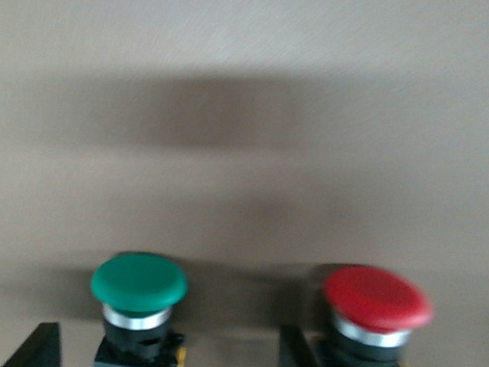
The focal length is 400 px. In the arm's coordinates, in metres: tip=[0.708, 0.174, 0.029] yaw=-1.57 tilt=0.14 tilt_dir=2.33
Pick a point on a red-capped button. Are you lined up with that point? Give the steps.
Red-capped button: at (376, 320)
Spot straight below the gripper: (183, 302)
Offset right in the image ≈ 0.079 m
Offset up in the image ≈ 0.011 m (measured in the arm's xy plane; from this camera angle, the point appears below the landing spot)
Image right, in the arm's axes = (cos(yaw), sin(yaw)) = (cos(-1.57), sin(-1.57)) = (0.001, -1.000)
Image up, in the arm's axes = (-sin(yaw), cos(yaw)) = (1.000, 0.001)
Move = offset right · image right + offset up · image up = 0.079 · (0.001, -1.000) + 0.011 · (1.000, 0.001) = (0.011, -0.079) m
Target = tip + move = (0.708, 0.174) + (0.011, -0.079) = (0.719, 0.095) m
Length of the move = √(0.011² + (-0.079)²) = 0.080 m
Lined up (within 0.02 m)? 0.080 ≥ 0.02, so no
